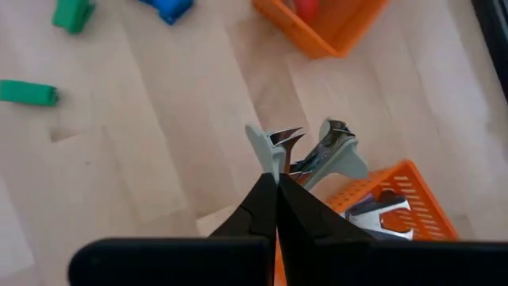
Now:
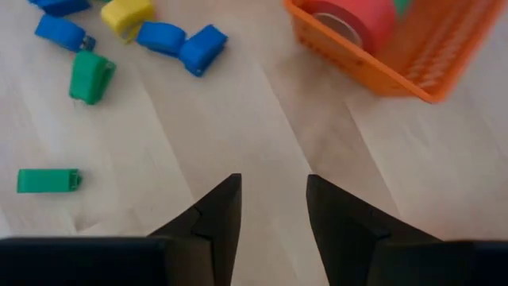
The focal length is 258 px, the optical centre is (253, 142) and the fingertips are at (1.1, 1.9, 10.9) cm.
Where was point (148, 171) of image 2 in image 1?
[119, 97]
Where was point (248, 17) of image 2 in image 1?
out of view
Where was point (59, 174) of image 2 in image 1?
[39, 89]
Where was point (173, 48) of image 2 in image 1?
out of view
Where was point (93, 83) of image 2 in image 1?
[76, 15]
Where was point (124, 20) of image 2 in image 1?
out of view
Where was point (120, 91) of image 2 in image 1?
[99, 27]
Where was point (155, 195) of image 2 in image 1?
[125, 118]
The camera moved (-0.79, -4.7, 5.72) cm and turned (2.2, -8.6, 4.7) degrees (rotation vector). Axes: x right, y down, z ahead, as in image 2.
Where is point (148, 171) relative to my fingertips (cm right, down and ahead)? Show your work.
Same point in image 1: (119, 97)
Lens distortion: small
Without the rotation = (119, 97) rotated by (-2.2, 8.6, -4.7) degrees = (163, 118)
Disparity in y = 118 − 171 = -53 px
Pixels from centre = 118 − 142 = -24 px
Depth = (focal length × move down − pixels from centre × move ahead) / disparity = (258 × (-4.7) − (-24) × 5.72) / (-53) = (-1212.6 − (-137.28)) / (-53) = -1075.32 / (-53) = 20.3 cm
Right of the camera = (x − centre x) × depth / focal length = (148 − 253) × 20.3 / 258 = -8.3 cm
Down from the camera = (y − centre y) × depth / focal length = (171 − 142) × 20.3 / 258 = 2.3 cm
Offset = (right, down, depth) − fingertips = (-8.3, 2.3, 20.3) − (1.1, 1.9, 10.9) = (-9.4, 0.4, 9.4) cm
Would the fingertips close on that exact spot? no
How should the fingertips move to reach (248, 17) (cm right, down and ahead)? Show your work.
Same point in image 1: out of view, so can't triangulate
Estimated depth ≈ 21.1 cm
Right of the camera = (x − centre x) × depth / focal length = (248 − 253) × 21.1 / 258 = -0.4 cm
Down from the camera = (y − centre y) × depth / focal length = (17 − 142) × 21.1 / 258 = -10.2 cm
Offset = (right, down, depth) − fingertips = (-0.4, -10.2, 21.1) − (1.1, 1.9, 10.9) = (-1.5, -12.1, 10.2) cm
Would the fingertips close on that exact spot? no
